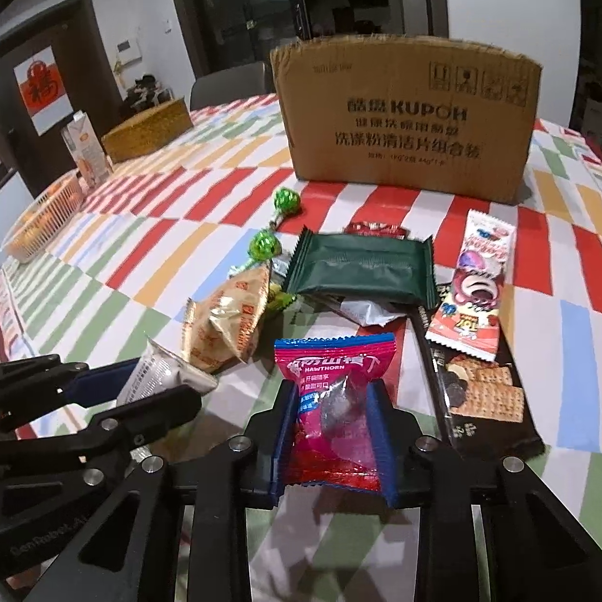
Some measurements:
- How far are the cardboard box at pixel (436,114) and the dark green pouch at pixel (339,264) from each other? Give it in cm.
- 15.9 centimetres
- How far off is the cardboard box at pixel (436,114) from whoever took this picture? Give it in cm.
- 19.9 centimetres
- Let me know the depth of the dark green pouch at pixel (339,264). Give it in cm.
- 18.1 centimetres
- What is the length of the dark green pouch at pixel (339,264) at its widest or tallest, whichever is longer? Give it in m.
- 0.090 metres
